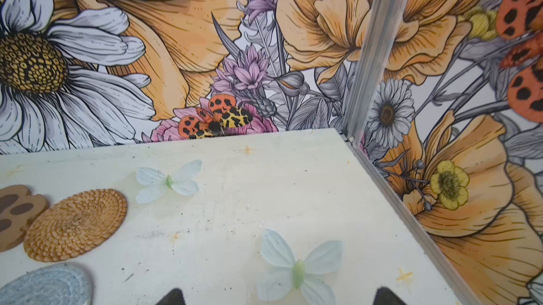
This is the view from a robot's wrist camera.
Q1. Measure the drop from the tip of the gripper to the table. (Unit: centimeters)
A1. Approximately 13.7 cm.

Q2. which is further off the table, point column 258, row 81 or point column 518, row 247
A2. Point column 258, row 81.

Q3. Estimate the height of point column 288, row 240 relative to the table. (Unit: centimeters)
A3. Approximately 0.0 cm.

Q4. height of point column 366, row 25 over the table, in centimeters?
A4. Approximately 17.9 cm.

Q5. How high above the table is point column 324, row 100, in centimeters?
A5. Approximately 4.9 cm.

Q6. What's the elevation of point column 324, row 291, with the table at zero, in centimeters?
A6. Approximately 0.0 cm.

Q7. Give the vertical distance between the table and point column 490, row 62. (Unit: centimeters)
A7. Approximately 17.7 cm.

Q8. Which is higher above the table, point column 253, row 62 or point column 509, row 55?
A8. Point column 509, row 55.

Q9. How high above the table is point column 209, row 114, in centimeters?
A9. Approximately 3.4 cm.

